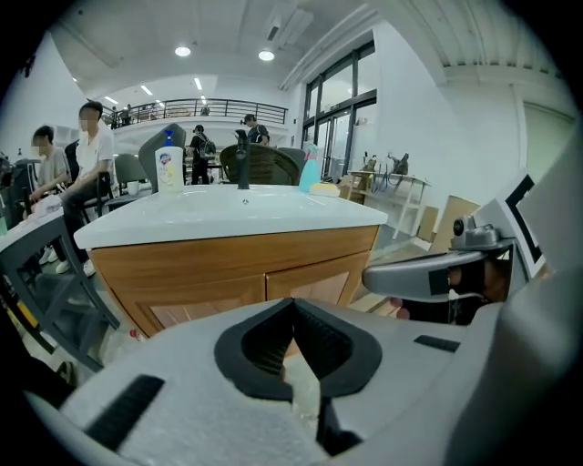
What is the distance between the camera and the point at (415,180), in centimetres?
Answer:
Approximately 114.5 centimetres
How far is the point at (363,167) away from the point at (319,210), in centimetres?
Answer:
Approximately 207.0 centimetres
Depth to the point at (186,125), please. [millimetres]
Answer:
Approximately 3451 millimetres
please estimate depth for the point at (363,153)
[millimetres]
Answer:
Approximately 2665 millimetres
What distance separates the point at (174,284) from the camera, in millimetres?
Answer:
Approximately 159 millimetres
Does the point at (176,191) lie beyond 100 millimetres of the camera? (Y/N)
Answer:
Y
